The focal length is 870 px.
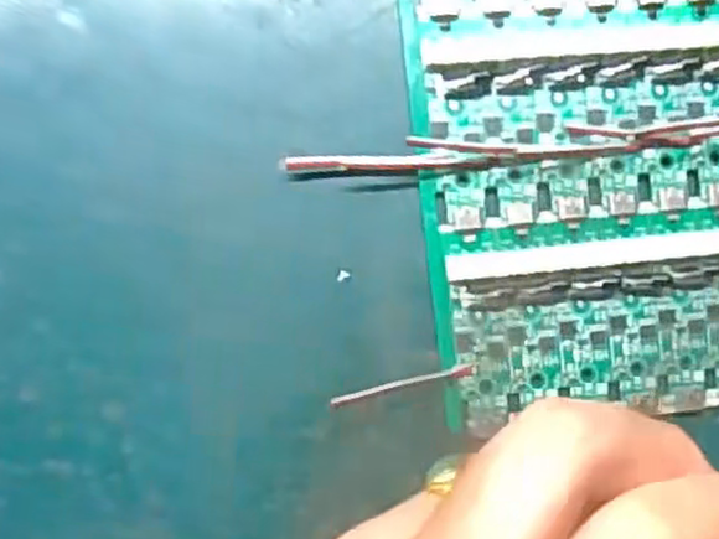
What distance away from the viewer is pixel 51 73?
275mm

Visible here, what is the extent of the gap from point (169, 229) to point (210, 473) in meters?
0.07

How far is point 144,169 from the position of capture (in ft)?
0.90

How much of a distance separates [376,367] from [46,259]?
0.10m

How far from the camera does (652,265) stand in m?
0.26

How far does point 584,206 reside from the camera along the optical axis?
265mm

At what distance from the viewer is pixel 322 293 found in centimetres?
27.1

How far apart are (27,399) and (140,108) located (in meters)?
0.09

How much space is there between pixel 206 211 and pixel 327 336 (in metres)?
0.05

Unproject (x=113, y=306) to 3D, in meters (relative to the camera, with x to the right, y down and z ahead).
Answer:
(-0.068, 0.012, 0.272)

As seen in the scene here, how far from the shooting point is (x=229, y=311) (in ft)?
0.89

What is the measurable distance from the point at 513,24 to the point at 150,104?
108 mm

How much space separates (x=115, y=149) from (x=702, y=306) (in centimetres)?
18.0

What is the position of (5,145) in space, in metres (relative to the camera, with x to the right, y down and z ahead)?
(-0.095, -0.033, 0.276)

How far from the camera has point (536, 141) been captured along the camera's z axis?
26.6cm

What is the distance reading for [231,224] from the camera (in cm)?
27.2

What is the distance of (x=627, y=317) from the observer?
26.3cm

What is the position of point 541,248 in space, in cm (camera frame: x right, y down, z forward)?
(5.5, -0.6, 26.3)
